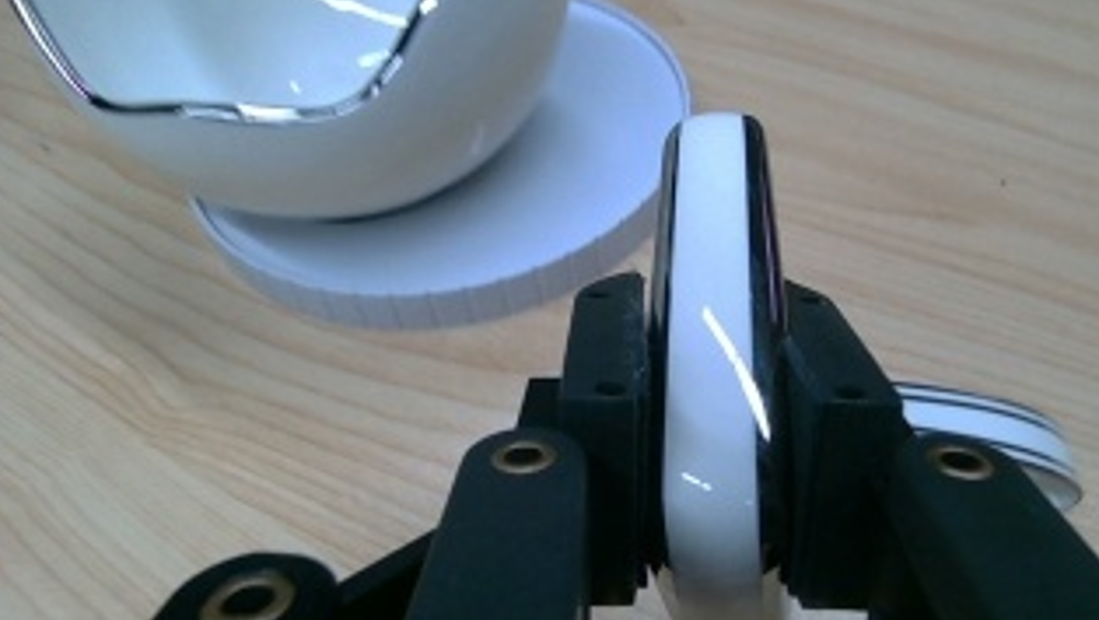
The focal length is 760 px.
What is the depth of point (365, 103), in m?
0.167
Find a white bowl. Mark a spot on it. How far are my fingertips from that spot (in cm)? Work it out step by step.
Where the fingertips would meet: pixel (695, 359), depth ≈ 11.2 cm
White bowl: pixel (299, 43), depth ≈ 24.3 cm
Forward = object depth - fingertip depth = 24.3 - 11.2 = 13.1 cm
Right of the fingertips ≈ -11.7 cm
Down from the fingertips ≈ -9.4 cm
Total distance = sqrt(forward^2 + right^2 + down^2) = sqrt(13.1^2 + (-11.7)^2 + (-9.4)^2) = 19.9 cm
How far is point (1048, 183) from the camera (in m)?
0.253
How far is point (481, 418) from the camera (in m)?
0.200
